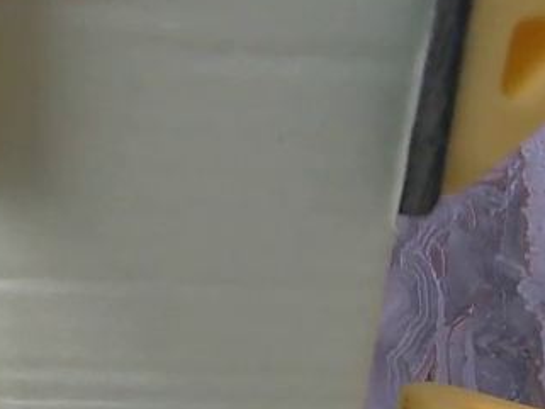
Operator: How far into the scene is the spot at pixel (294, 219), counting from the camera in cm?
Robot: I'd say 6 centimeters.
Operator: Give me the range from the camera to the spot at pixel (501, 364). [cm]
Robot: It's 27 centimeters away.
Operator: What's the z-distance of the spot at pixel (420, 274) from the camera in cm?
Robot: Estimated at 29 centimeters.
Operator: What's the distance to the spot at pixel (360, 318) from the camera position in cm?
Robot: Estimated at 6 centimeters.
Operator: Give the depth of the spot at pixel (359, 138) relative to the camera. [cm]
Robot: 5 centimeters.
